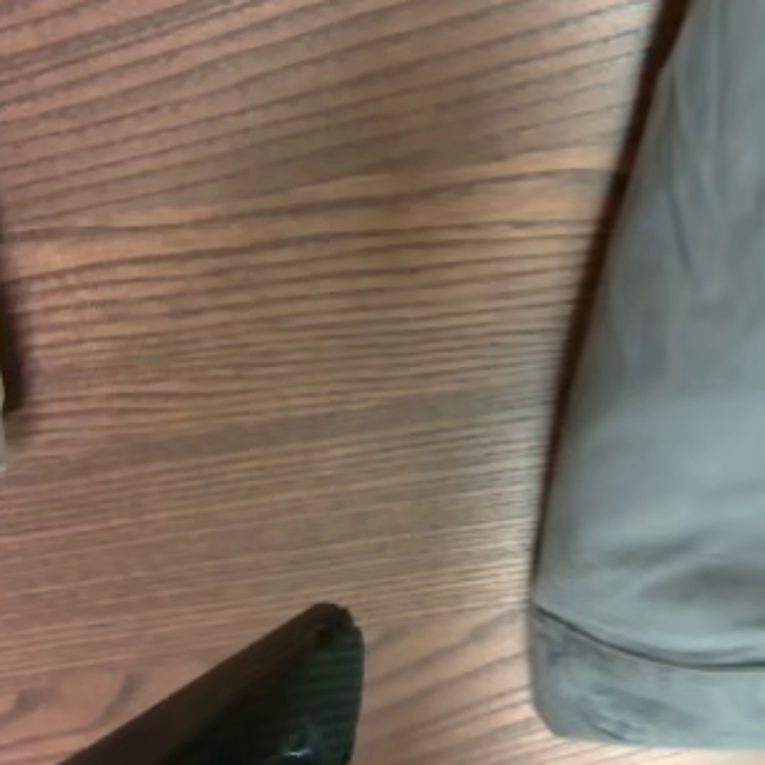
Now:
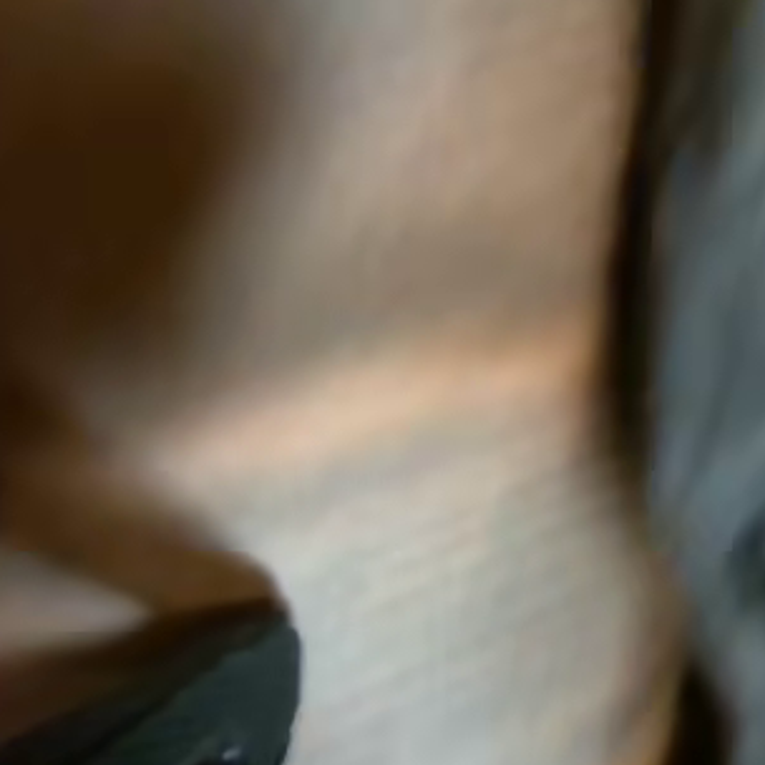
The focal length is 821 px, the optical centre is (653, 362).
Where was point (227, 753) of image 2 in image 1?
on the gripper
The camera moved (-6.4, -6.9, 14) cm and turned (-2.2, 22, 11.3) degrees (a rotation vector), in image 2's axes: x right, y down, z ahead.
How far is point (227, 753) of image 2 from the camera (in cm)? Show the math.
Same point in image 1: it moves with the camera, so can't triangulate
Depth ≈ 8.1 cm
